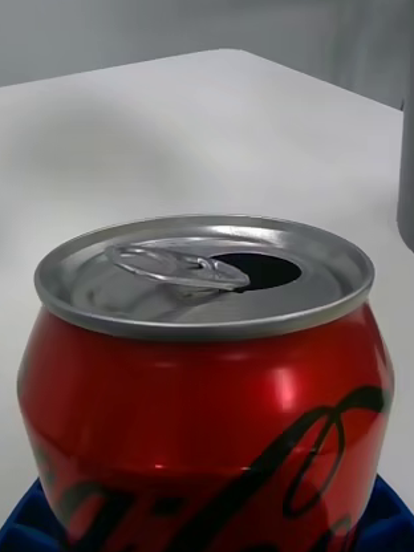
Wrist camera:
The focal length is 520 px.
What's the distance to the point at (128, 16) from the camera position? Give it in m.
1.31 m
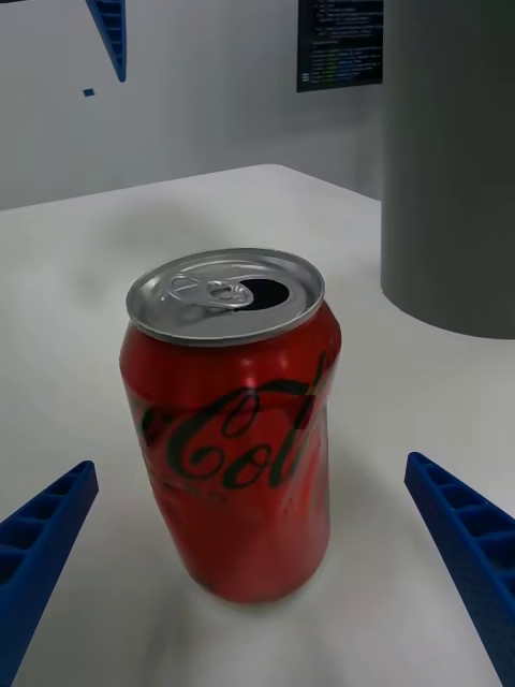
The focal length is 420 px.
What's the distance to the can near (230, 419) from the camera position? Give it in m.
0.10 m
